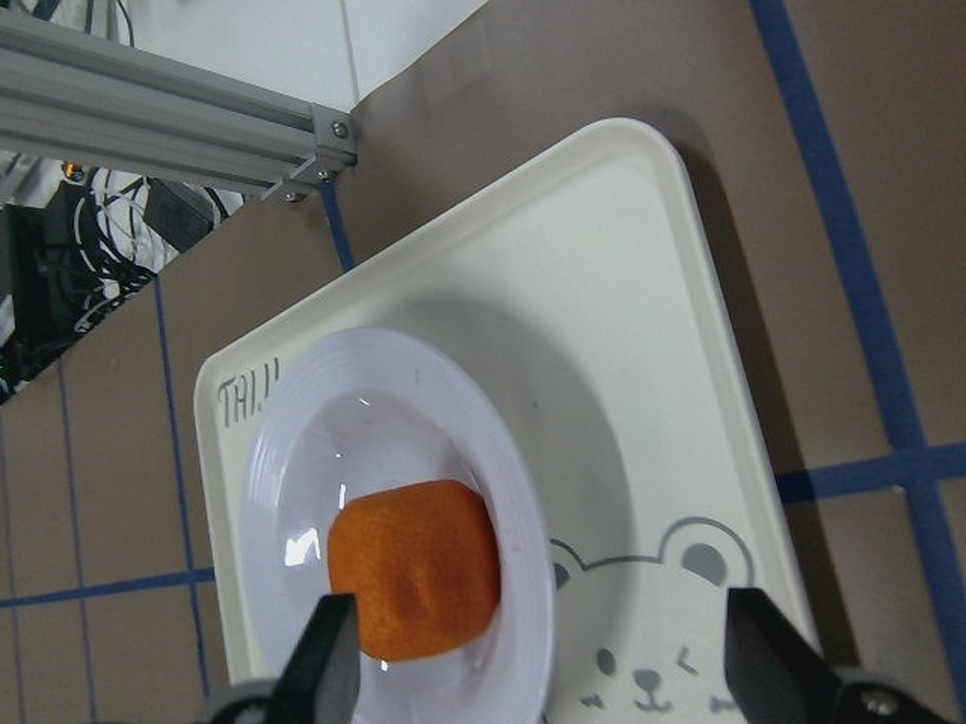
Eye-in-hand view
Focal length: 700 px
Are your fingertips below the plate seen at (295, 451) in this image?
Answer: yes
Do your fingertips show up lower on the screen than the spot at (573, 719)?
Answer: no
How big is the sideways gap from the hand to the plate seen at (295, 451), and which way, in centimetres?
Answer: 11.7 centimetres to the left
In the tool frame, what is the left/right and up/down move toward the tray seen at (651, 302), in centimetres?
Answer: 5.1 centimetres to the right, 6.8 centimetres up
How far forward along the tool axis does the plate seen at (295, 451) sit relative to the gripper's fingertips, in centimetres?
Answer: 22.3 centimetres
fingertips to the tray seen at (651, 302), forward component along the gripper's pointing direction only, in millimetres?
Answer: 116 millimetres
